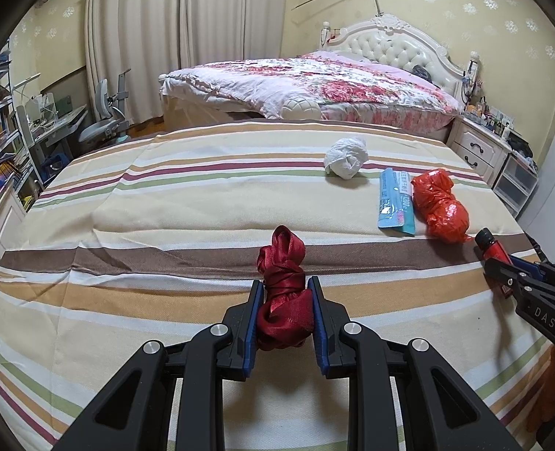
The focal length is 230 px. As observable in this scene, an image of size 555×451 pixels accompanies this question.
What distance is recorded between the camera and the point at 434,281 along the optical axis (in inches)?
5.46

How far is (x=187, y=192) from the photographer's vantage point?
0.208 meters

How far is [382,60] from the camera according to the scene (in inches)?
65.10

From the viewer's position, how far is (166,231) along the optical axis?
0.171 meters

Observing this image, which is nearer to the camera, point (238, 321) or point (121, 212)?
point (238, 321)

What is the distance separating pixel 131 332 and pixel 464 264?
0.265 meters

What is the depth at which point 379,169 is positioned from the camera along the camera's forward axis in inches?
9.63

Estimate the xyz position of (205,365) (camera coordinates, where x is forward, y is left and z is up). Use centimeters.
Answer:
(5.6, 2.2, -4.2)

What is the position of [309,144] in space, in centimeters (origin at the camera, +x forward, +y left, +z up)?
(28.1, -4.2, 10.7)

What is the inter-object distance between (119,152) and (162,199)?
20.5 cm

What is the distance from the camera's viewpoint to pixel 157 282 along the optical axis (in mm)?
137

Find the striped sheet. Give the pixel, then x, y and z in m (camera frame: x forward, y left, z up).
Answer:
[172, 212], at (0.187, 0.095, 0.012)

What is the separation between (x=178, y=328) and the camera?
11.7 cm

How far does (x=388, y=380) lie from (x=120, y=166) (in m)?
0.359

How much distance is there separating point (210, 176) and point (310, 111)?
311mm

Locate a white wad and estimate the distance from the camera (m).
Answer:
(346, 157), 0.211 m

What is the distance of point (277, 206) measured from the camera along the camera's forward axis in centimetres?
19.4

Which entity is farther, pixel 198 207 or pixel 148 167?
pixel 148 167

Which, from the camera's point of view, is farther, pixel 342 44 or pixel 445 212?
pixel 342 44
